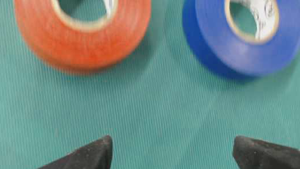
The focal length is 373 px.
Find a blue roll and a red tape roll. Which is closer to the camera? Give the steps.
Blue roll: pixel (245, 28), depth: about 24.2 cm
Red tape roll: pixel (82, 25), depth: about 19.9 cm
Depths: 19.9 < 24.2
Closer: red tape roll
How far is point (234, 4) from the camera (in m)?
0.241
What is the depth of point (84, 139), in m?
0.209
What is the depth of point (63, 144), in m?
0.206
